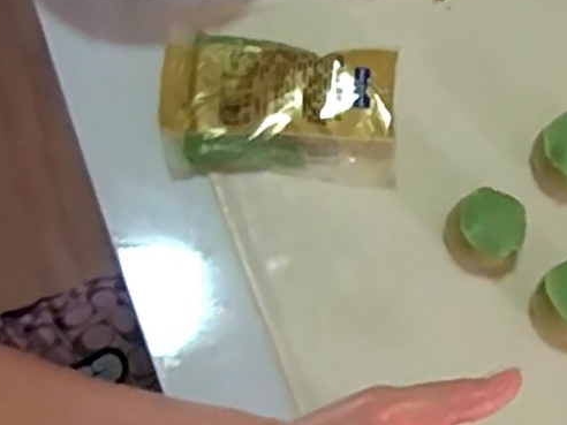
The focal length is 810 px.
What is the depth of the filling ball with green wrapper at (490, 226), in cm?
46.8
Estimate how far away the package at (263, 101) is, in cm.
49.8
